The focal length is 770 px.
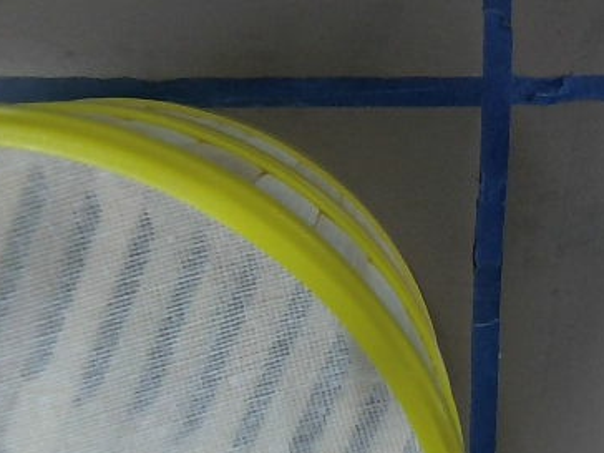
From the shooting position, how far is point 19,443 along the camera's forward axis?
0.672 feet

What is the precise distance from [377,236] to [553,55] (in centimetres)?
8.8

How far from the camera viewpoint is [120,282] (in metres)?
0.19

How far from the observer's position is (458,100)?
26.4 cm

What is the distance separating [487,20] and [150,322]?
0.496ft

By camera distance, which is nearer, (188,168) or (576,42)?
(188,168)

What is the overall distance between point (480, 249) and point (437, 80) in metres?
0.06

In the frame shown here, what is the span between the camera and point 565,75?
10.25 inches

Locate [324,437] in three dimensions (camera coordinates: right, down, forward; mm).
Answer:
(6, 53, 191)

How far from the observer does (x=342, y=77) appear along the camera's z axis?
26.6cm

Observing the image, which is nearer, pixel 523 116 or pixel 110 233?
pixel 110 233

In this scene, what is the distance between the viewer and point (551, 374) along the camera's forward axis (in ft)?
0.91

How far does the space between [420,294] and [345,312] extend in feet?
0.39

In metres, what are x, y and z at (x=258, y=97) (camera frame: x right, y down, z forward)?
(-0.015, -0.044, 0.269)

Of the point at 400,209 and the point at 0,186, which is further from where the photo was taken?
the point at 400,209

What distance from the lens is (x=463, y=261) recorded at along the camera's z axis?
0.27 metres

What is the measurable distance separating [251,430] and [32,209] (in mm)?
76

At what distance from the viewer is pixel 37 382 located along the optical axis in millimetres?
202

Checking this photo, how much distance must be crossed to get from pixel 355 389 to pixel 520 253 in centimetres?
11.2

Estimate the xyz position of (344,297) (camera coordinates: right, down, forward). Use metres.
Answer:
(0.009, 0.015, 0.157)

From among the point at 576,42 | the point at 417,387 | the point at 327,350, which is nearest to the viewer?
the point at 417,387

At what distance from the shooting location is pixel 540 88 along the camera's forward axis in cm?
26.2

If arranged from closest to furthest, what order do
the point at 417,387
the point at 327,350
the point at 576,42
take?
1. the point at 417,387
2. the point at 327,350
3. the point at 576,42
